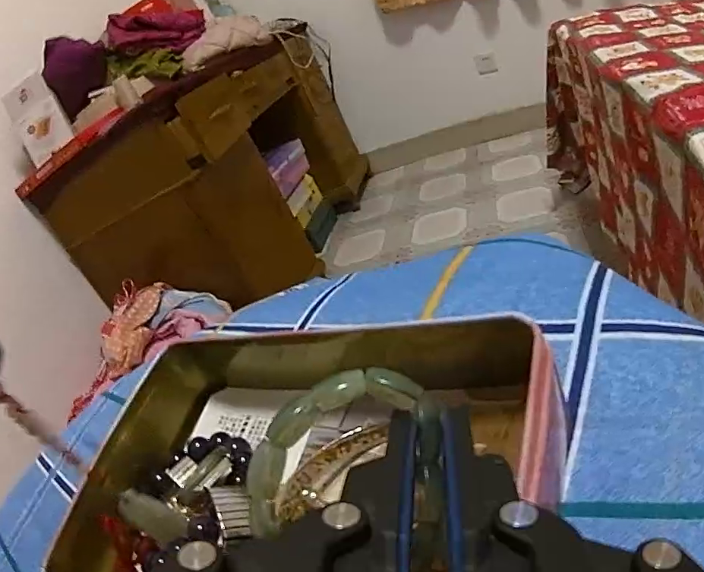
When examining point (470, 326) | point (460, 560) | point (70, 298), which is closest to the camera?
point (460, 560)

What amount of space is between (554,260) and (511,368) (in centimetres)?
9.3

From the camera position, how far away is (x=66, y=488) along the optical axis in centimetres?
25.6

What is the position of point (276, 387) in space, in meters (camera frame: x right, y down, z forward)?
(-0.040, 0.051, 0.235)

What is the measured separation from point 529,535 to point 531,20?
2025 mm

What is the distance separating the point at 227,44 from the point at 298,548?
1.48 metres

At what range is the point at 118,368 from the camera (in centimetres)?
103.0

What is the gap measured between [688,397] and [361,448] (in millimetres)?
114

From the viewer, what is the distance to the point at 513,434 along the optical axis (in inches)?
5.94

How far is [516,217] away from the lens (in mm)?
1394

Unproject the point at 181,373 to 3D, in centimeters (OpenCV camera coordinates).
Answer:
(-9.6, 4.7, 24.4)

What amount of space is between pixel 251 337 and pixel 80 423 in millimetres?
217

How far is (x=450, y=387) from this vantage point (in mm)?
182

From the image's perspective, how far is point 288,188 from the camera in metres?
1.49

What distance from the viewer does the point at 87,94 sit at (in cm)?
111.1

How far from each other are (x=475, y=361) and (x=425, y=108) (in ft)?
6.50

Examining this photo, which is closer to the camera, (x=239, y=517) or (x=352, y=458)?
(x=352, y=458)

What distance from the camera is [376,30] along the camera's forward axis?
69.43 inches

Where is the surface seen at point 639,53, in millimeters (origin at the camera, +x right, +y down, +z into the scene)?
(381, -332, 494)

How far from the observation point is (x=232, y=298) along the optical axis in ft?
3.99

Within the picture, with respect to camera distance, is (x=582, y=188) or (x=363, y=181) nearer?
(x=582, y=188)

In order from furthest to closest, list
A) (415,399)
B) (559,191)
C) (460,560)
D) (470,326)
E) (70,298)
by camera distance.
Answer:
(559,191)
(70,298)
(470,326)
(415,399)
(460,560)

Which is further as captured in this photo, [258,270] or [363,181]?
[363,181]
